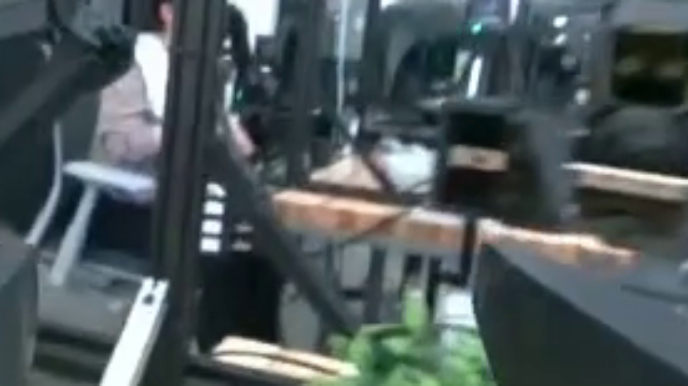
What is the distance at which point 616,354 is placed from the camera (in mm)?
84

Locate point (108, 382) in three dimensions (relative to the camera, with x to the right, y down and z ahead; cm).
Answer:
(-18.4, 14.8, 61.8)

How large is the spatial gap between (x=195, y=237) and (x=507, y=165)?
311 millimetres

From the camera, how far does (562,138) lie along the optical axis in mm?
414

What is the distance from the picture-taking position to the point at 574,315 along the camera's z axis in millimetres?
90

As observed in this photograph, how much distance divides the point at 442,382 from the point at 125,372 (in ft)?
0.862

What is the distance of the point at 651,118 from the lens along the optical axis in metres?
0.418

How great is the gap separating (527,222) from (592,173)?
0.039m

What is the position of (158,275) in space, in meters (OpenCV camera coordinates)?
(-0.156, 0.068, 0.664)

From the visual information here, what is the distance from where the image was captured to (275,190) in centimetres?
173.2

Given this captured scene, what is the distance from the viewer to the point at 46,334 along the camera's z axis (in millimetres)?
742

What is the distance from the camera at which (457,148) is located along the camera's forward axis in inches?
17.54

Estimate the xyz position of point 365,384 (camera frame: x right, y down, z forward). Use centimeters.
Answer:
(1.0, 10.9, 48.0)

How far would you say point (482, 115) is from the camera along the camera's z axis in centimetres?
43.6

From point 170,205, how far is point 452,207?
0.280 m

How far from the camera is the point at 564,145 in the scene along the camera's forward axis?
0.412m
